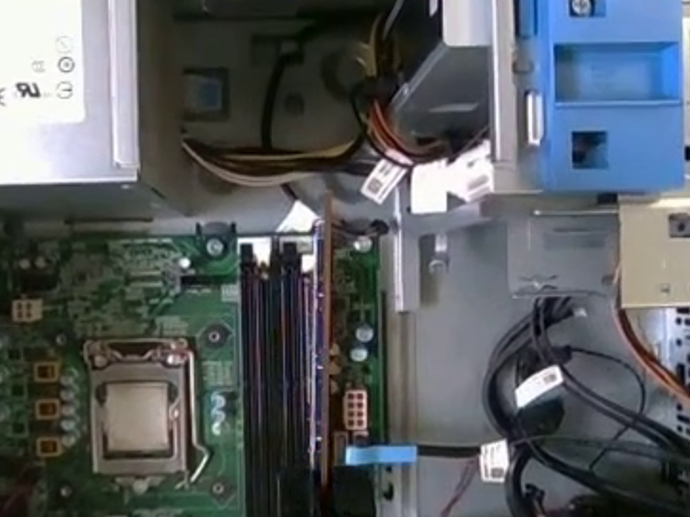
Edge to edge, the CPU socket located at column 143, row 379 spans 0.049 m.
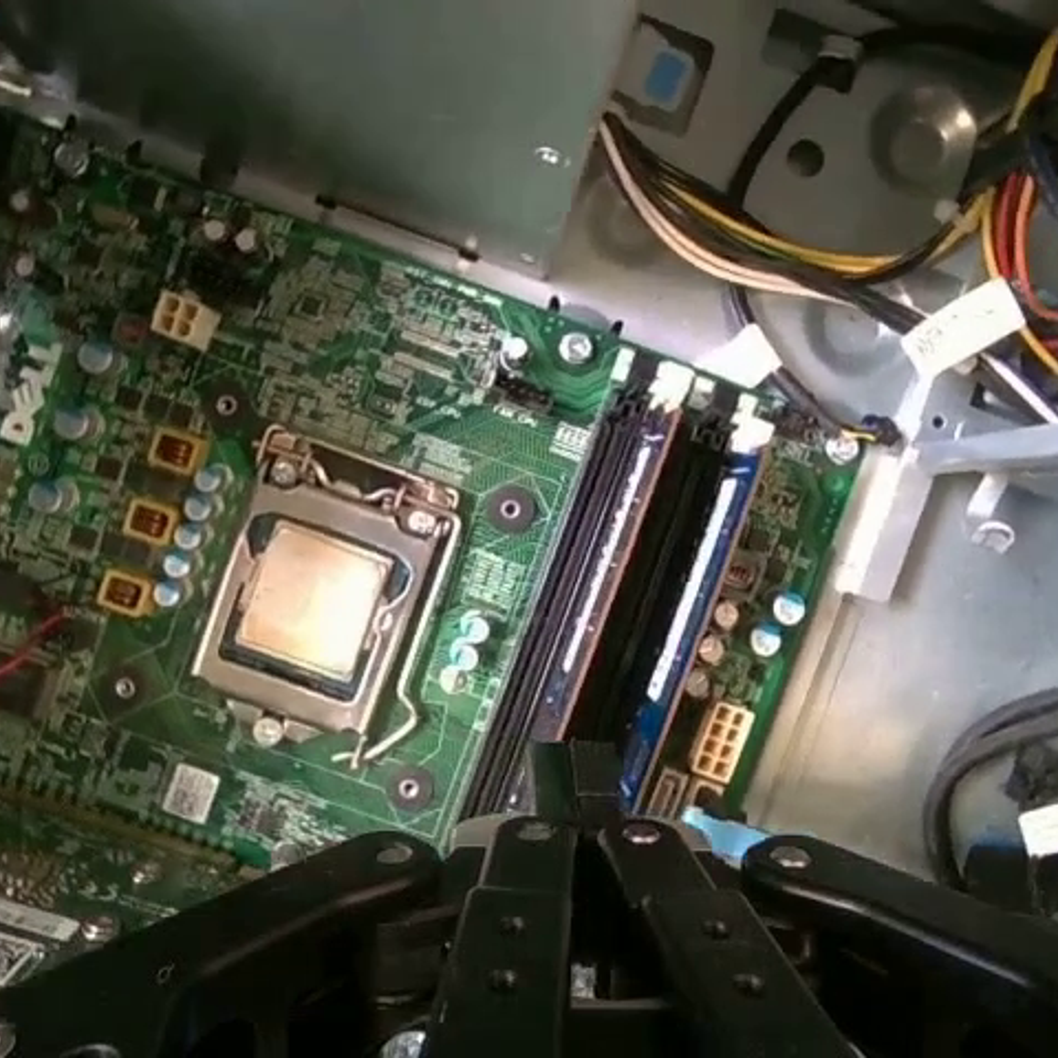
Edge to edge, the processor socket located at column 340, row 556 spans 0.049 m.
